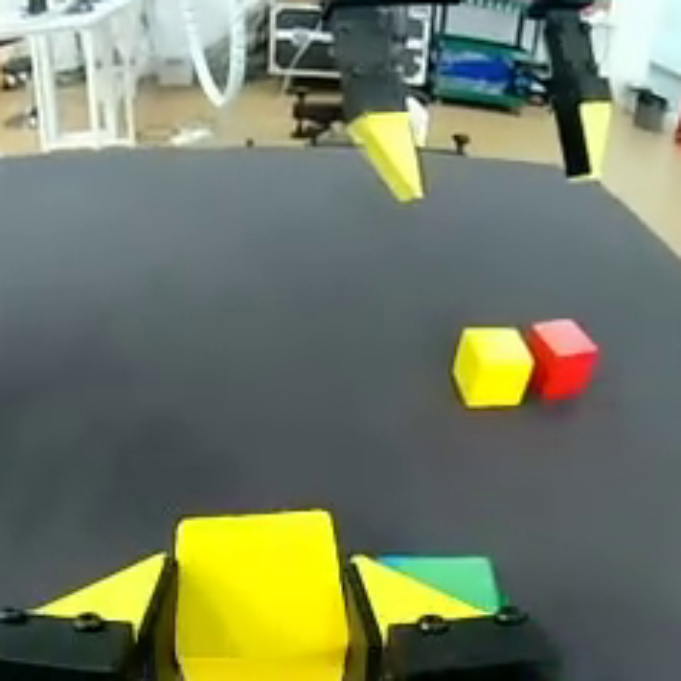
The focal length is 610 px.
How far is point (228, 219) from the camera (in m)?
0.461
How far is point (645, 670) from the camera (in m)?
0.185
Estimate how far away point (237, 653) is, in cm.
8.8
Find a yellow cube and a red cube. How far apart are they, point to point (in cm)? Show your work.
Yellow cube: pixel (489, 366), depth ≈ 29.4 cm
Red cube: pixel (561, 349), depth ≈ 30.2 cm
Offset across the image ≈ 4.6 cm
Depth offset = 30.2 - 29.4 = 0.8 cm
Total distance = √(offset across the image² + depth offset²) = √(4.6² + 0.8²) = 4.7 cm
